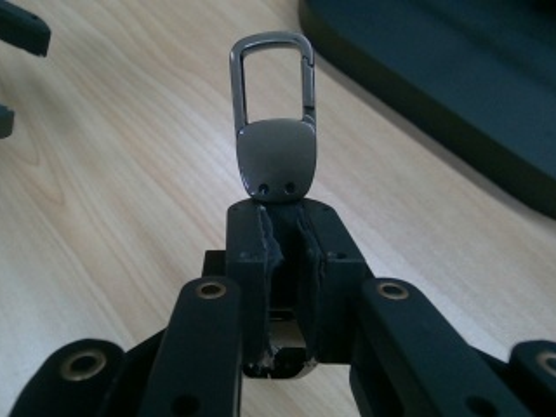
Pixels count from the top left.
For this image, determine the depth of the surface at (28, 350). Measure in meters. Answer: I'd say 0.196 m.
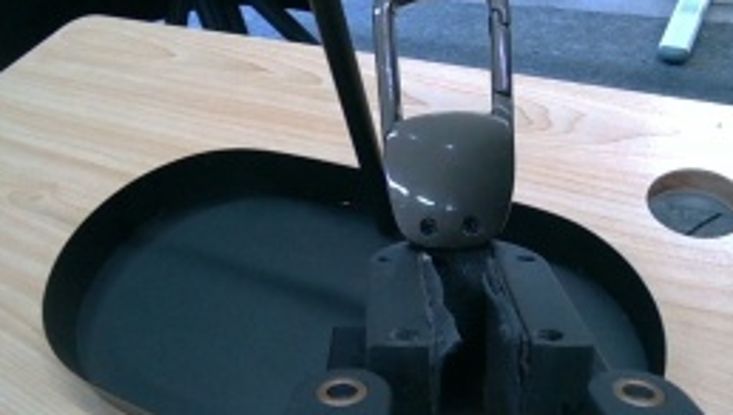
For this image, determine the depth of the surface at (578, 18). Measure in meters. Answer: I'd say 1.615 m.
